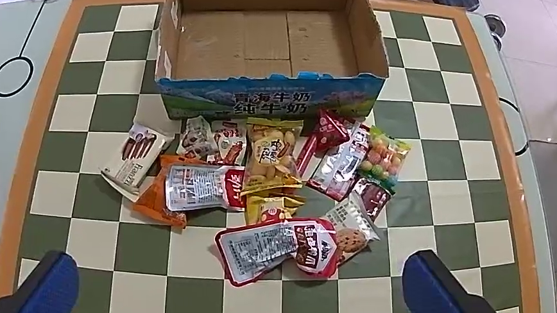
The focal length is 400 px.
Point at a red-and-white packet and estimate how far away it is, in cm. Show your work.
Location: (253, 250)
Edge pixels: (222, 256), (336, 245)
Span in the image = √((336 − 222)² + (256 − 245)²) = 115 px
Physical span ≈ 15.8 cm
Distance from the camera = focal length × physical span / span in the image = 400 × 15.8 / 115 = 55.0 cm
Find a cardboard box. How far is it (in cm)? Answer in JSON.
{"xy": [249, 38], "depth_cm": 71.1}
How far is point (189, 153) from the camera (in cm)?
60.0
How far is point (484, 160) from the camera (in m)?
0.61
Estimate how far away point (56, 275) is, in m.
0.10
